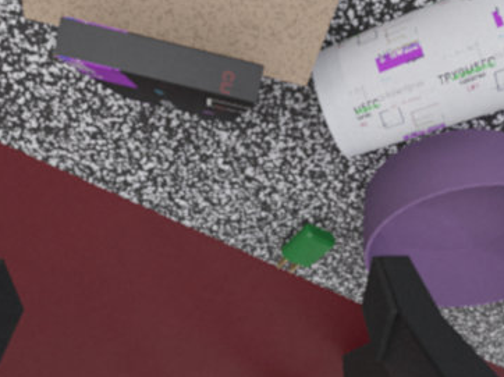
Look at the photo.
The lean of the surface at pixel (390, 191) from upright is 4°.
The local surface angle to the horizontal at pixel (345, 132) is 4°.
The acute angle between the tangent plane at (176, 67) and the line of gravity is 48°.
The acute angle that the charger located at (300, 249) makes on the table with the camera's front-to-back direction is 25°.
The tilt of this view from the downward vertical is 46°.
